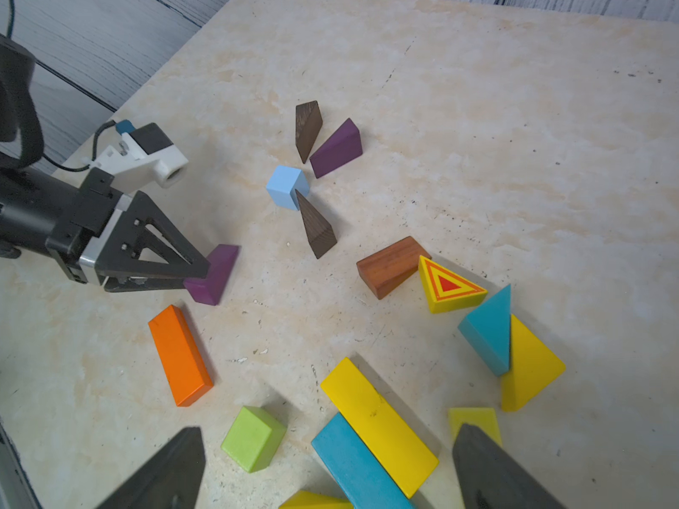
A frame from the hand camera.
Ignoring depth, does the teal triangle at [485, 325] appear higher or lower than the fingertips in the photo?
higher
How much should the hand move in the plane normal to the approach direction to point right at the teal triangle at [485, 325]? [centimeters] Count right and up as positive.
[10.3, -3.0]
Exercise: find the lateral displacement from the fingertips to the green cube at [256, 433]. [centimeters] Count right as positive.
-5.4
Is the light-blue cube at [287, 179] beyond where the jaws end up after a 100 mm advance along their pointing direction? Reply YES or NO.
YES
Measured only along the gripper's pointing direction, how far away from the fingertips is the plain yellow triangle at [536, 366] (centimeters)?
7.3
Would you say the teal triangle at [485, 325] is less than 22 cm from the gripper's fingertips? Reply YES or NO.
YES
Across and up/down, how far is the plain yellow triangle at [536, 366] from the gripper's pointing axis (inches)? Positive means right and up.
[5.0, -1.6]
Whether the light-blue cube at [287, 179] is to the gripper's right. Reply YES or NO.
NO
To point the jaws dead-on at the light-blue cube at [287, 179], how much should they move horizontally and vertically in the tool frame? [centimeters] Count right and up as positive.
[-4.7, 3.6]
